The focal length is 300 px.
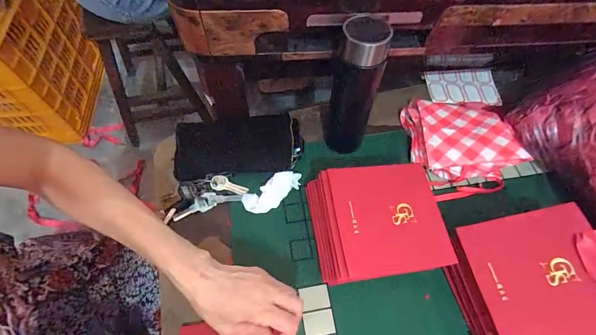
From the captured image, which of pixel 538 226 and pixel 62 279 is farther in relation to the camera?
pixel 62 279

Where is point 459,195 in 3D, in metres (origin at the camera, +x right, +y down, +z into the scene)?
(0.259, 0.044, 0.483)

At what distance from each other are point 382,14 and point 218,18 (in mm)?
197

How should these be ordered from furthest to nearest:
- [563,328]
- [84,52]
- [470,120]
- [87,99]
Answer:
1. [87,99]
2. [84,52]
3. [470,120]
4. [563,328]

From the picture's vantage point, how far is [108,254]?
0.484 meters

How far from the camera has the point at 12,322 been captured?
265 millimetres

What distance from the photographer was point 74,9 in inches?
35.56

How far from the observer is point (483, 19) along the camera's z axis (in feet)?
1.289

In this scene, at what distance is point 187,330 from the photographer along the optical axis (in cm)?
38.1

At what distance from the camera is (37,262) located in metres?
0.394

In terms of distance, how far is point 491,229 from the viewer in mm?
374

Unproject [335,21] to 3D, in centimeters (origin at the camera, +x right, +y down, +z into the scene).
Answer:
(4.6, -18.0, 37.0)

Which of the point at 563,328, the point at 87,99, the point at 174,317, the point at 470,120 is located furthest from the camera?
the point at 87,99

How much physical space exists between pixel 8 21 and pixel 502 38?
1.139 m

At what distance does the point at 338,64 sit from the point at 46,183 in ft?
1.266

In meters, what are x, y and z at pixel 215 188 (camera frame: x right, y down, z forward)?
(-0.126, 0.032, 0.461)

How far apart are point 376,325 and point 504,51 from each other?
45.1cm

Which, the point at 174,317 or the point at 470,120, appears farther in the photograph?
the point at 470,120

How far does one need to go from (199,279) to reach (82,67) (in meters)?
1.081

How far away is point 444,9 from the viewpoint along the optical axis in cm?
37.2

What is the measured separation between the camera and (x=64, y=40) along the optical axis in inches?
38.29

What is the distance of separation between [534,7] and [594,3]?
8.1cm

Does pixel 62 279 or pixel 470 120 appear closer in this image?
pixel 62 279
